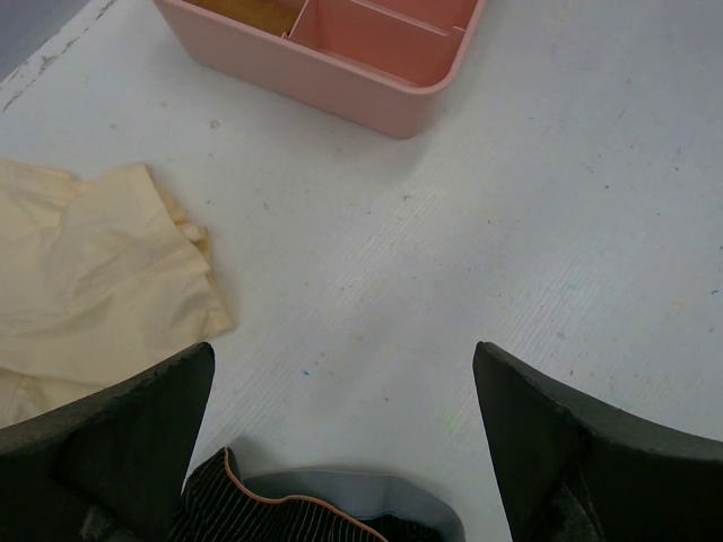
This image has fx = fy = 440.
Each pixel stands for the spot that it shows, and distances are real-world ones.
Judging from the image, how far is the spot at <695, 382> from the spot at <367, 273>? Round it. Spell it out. Twenty-seven centimetres
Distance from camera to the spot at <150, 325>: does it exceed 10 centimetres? Yes
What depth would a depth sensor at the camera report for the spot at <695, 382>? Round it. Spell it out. Thirty-four centimetres
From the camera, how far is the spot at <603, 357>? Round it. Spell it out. Thirty-four centimetres
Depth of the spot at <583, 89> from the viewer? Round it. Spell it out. Thirty-eight centimetres
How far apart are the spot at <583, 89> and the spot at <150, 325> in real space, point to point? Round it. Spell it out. Forty centimetres
